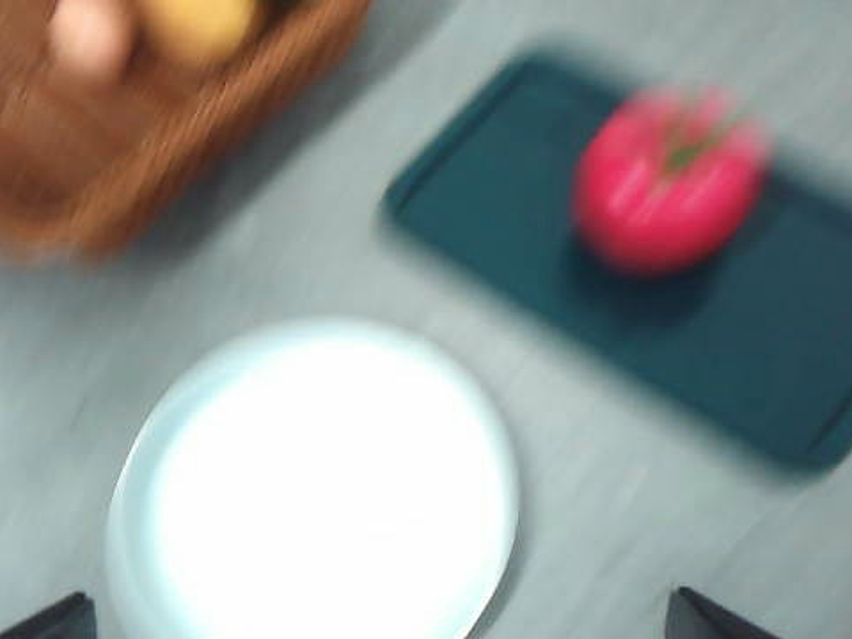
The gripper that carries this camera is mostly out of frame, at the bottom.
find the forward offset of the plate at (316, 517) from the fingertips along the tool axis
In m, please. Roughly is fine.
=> I'd say 0.24 metres.
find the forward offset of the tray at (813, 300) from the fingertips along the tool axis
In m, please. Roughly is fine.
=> I'd say 0.28 metres.
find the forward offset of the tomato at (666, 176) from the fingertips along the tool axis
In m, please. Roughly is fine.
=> I'd say 0.27 metres.
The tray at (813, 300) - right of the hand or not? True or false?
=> True.
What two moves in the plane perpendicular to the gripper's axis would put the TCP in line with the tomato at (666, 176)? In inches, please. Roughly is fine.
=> Move 5 inches to the right and 2 inches up.
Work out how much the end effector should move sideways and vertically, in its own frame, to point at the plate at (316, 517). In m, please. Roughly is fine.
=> The sideways and vertical offset from the gripper's axis to the plate at (316, 517) is 0.03 metres to the left and 0.11 metres down.
